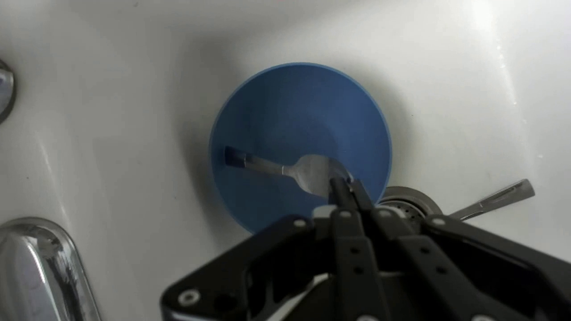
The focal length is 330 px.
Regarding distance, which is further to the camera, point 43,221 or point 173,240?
point 173,240

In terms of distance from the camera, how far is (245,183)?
0.342 metres

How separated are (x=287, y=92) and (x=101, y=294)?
236mm

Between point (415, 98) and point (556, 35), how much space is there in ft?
0.432

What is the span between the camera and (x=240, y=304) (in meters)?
0.086

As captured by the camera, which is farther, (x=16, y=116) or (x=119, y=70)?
(x=119, y=70)

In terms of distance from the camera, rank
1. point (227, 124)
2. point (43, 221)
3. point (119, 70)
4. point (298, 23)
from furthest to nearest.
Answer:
1. point (298, 23)
2. point (227, 124)
3. point (119, 70)
4. point (43, 221)

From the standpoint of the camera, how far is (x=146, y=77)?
27.2cm

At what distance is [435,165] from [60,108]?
1.155 feet

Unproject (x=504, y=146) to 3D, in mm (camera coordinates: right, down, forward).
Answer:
(237, -18, 357)

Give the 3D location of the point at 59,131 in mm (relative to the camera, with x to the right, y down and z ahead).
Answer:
(-131, -18, 188)

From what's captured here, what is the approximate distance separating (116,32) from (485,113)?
362mm

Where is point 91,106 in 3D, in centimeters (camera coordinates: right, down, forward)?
(-11.7, -3.4, 19.5)

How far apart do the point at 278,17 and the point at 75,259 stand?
0.910 feet

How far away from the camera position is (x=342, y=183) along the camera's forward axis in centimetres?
15.8

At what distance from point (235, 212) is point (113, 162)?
14.1cm

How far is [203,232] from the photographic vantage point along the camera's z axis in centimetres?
30.7

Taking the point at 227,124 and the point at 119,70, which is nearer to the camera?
the point at 119,70

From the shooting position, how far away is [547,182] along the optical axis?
1.140ft

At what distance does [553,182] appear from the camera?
1.131 feet

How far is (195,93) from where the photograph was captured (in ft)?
1.133

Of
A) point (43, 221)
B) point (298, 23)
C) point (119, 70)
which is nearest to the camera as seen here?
point (43, 221)

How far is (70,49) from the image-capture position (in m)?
0.195
